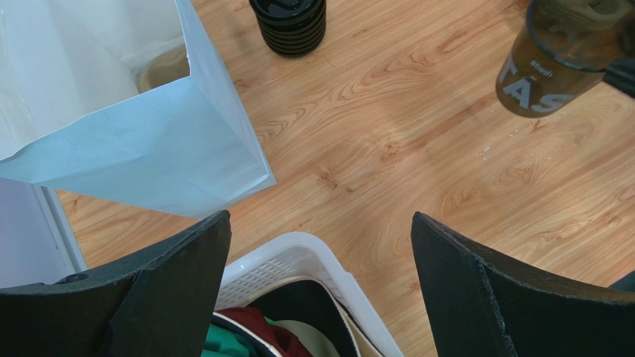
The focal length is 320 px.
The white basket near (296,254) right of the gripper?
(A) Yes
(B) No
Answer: (B)
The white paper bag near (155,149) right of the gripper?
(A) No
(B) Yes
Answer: (A)
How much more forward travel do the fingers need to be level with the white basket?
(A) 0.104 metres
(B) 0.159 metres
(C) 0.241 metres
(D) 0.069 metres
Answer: (D)
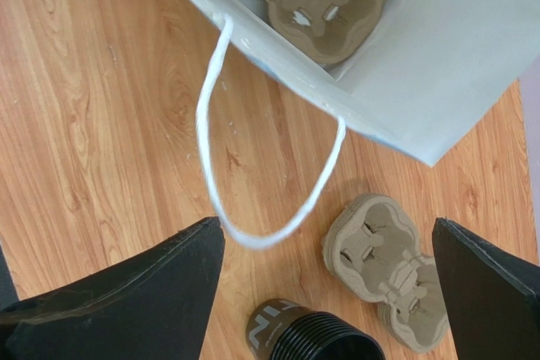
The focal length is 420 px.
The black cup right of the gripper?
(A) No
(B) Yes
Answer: (B)
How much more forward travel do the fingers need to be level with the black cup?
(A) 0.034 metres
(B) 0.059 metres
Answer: (A)
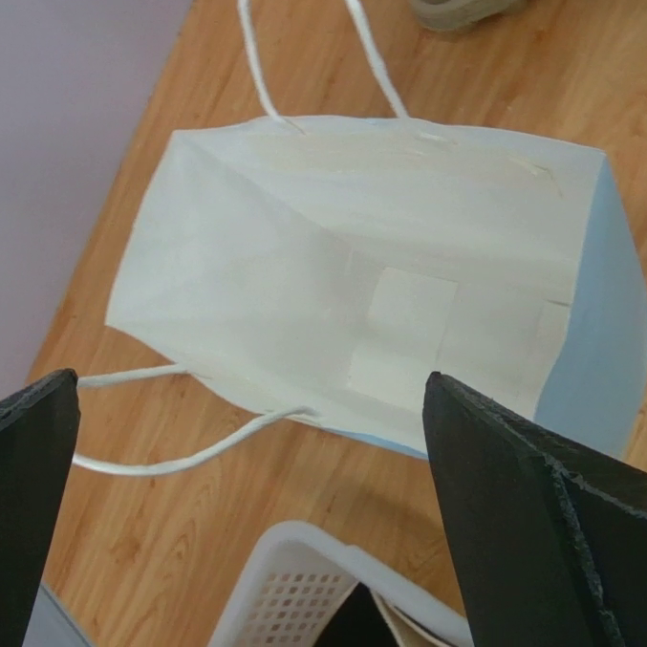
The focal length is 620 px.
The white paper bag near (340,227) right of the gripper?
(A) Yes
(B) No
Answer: (A)
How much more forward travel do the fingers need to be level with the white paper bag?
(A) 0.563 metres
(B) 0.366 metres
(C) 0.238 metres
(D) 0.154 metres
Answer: (C)
